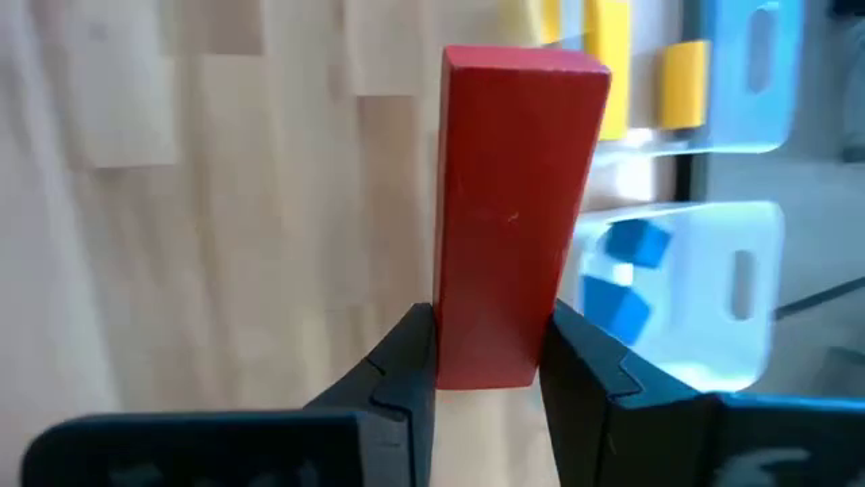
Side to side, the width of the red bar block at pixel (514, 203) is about 25 mm.
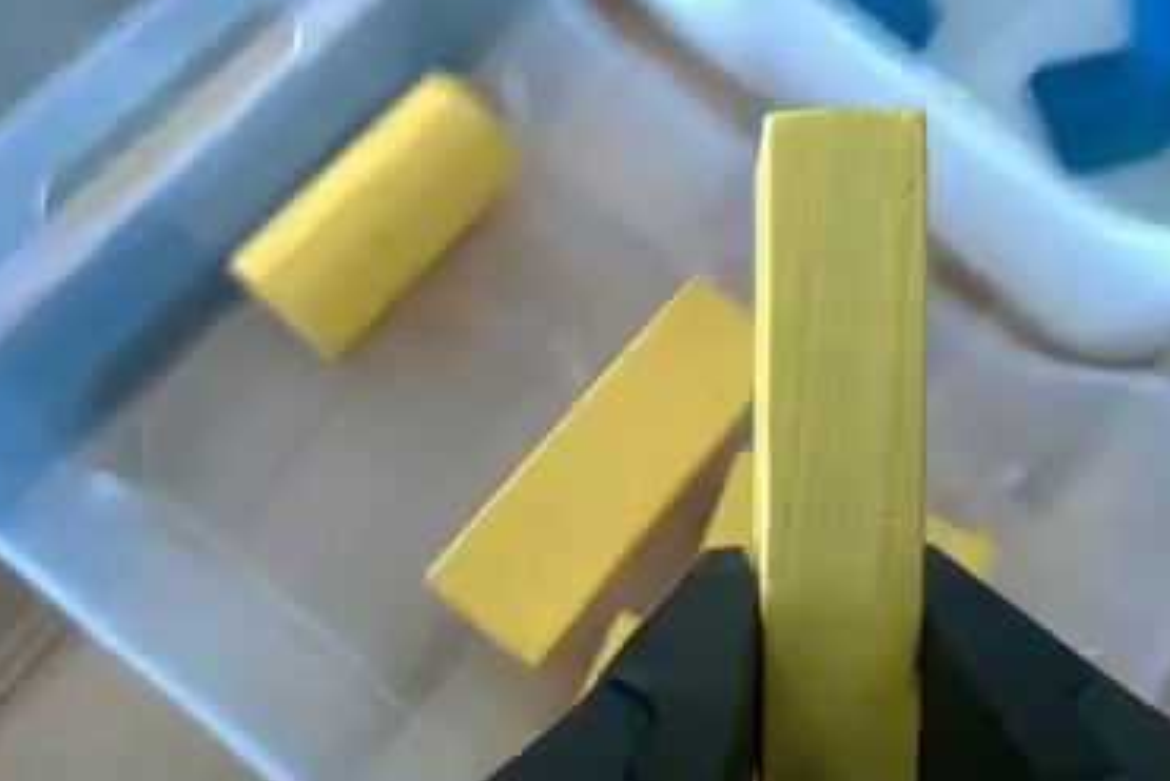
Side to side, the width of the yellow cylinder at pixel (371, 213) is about 31 mm.
